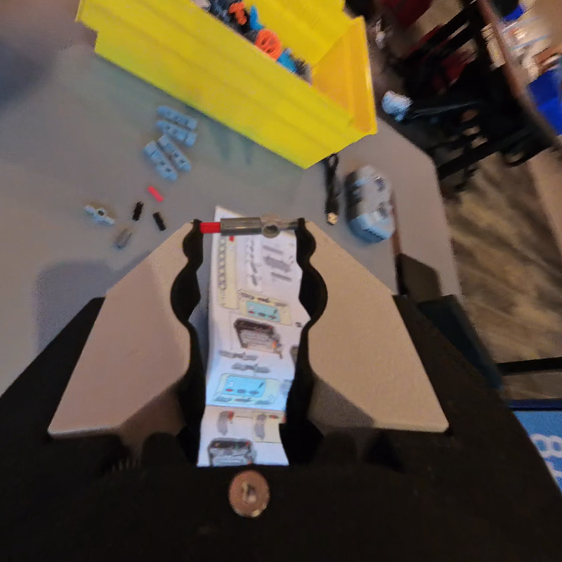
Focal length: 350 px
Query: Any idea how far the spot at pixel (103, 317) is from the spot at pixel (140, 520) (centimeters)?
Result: 4.9
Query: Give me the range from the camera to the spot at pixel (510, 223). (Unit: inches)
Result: 130.9
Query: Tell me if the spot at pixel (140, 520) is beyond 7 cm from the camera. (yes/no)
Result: no
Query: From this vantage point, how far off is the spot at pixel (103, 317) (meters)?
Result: 0.084
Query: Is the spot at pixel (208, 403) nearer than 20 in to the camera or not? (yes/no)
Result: yes
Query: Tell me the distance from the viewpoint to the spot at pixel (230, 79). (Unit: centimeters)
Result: 31.1
